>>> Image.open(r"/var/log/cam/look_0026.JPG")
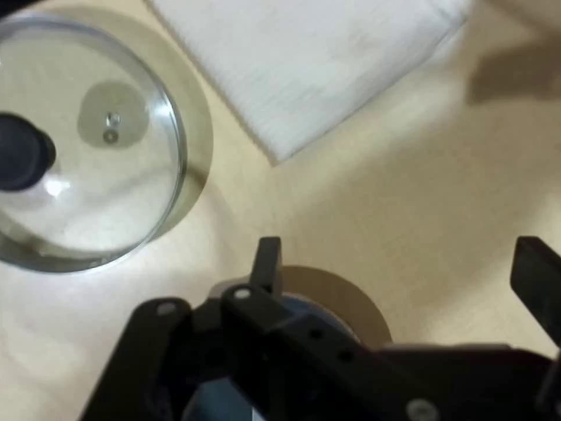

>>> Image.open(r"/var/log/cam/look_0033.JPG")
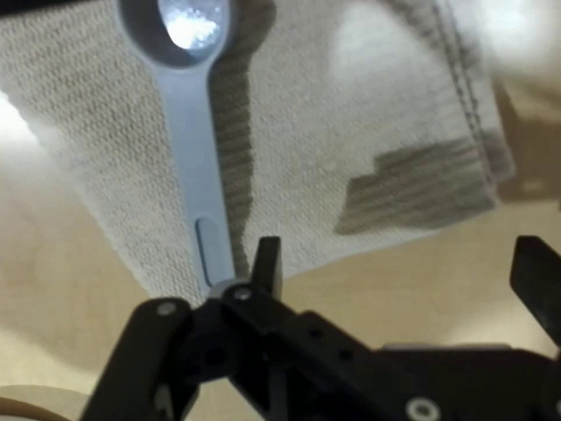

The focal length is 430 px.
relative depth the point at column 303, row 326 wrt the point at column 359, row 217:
-11.3 cm
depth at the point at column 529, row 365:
8.7 cm
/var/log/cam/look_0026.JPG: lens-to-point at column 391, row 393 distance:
7.1 cm
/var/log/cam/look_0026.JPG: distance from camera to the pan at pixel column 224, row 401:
40.4 cm
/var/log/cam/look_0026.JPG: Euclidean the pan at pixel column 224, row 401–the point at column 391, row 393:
37.1 cm
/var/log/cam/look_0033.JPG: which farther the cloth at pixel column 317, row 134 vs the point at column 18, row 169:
the point at column 18, row 169
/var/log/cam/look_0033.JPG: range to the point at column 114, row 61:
18.0 cm
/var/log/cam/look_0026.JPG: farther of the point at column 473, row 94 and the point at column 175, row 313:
the point at column 473, row 94
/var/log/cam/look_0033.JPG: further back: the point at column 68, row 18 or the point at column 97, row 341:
the point at column 97, row 341
